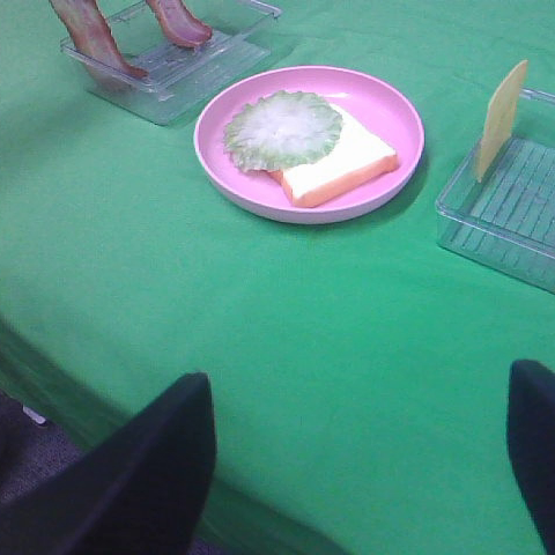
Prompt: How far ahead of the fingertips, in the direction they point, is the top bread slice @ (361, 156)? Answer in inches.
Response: 16.0 in

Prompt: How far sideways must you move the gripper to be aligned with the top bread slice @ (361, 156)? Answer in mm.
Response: Right by 16 mm

